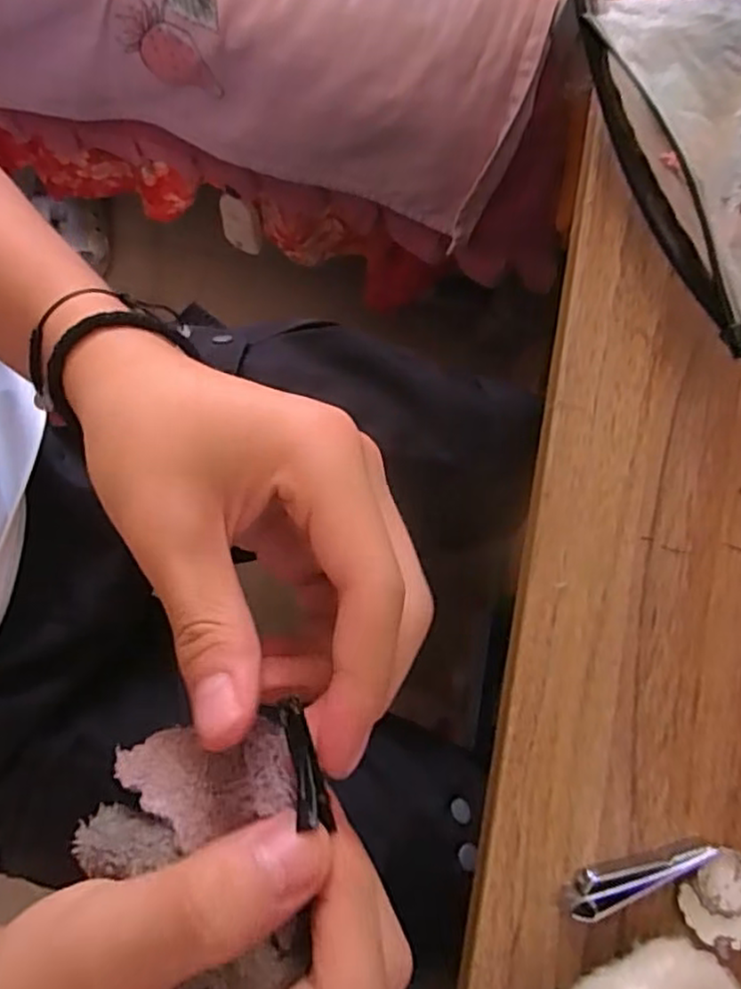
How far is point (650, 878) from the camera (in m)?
0.24
